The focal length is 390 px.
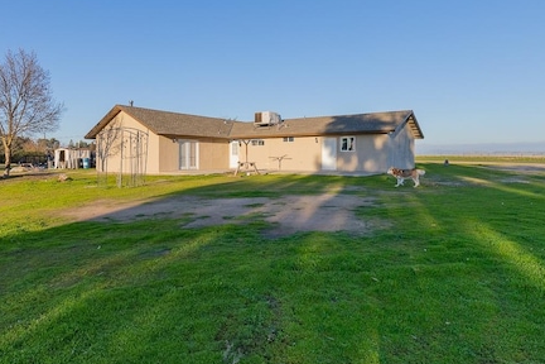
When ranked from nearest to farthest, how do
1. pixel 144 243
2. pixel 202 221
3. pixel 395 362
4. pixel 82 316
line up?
pixel 395 362, pixel 82 316, pixel 144 243, pixel 202 221

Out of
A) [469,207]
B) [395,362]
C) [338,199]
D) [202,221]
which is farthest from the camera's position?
[338,199]

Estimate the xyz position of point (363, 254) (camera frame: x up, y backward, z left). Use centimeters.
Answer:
(-94, -519, -119)

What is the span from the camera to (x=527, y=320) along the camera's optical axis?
3.42m

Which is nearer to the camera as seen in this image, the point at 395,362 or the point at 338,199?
the point at 395,362

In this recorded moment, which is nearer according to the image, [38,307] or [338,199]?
[38,307]

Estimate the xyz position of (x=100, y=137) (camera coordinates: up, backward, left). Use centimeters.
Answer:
(251, -2115, 964)

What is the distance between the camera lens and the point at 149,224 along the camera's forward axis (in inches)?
299

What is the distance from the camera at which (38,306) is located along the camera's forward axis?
3.52 m

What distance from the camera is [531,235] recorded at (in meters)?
6.35

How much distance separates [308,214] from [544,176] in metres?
18.1

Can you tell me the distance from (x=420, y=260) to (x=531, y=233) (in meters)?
2.85

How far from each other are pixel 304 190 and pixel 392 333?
35.9 ft

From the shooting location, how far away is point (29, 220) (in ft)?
26.4

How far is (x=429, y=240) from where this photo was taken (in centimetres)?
603

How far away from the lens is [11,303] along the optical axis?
3580 mm

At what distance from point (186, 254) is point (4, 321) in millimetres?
2319

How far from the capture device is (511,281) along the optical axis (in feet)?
14.0

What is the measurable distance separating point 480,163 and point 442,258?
38910 mm

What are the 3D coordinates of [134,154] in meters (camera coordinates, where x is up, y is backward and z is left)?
(1.70, -23.66, 8.61)

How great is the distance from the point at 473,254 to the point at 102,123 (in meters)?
24.1

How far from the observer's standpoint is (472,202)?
10.4 m

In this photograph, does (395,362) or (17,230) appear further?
(17,230)
